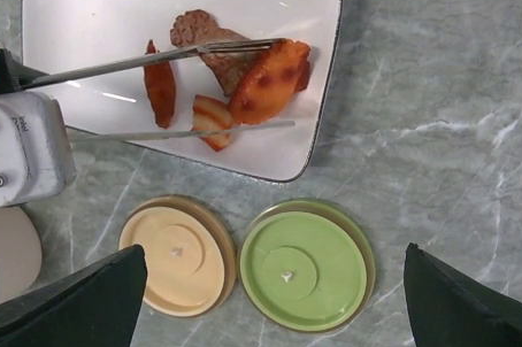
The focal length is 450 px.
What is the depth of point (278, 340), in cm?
40.9
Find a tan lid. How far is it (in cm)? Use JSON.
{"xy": [178, 255], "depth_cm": 39.7}
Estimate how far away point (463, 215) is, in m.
0.331
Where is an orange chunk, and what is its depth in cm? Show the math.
Location: (271, 76)
Endpoints: (233, 122), (308, 43)
Apparent size = √((308 − 233)² + (122 − 43)²) = 109 px
Actual size ≈ 7.3 cm
Depth = focal length × actual size / apparent size = 450 × 7.3 / 109 = 30.1 cm
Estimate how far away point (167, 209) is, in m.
0.384
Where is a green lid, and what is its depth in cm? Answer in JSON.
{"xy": [306, 269], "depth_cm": 36.7}
